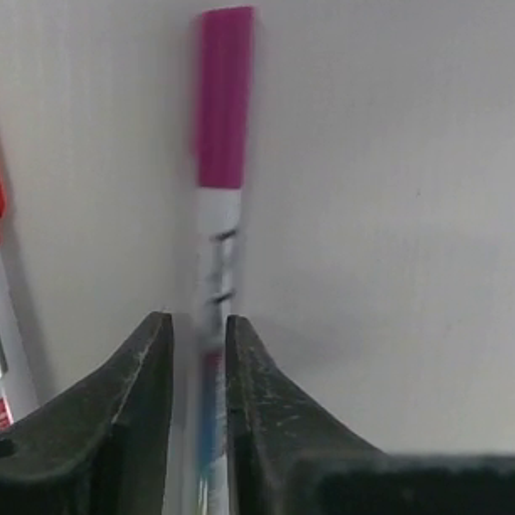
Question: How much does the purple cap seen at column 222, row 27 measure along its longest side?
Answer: ~4 centimetres

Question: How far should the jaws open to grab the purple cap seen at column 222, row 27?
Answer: ~1 centimetre

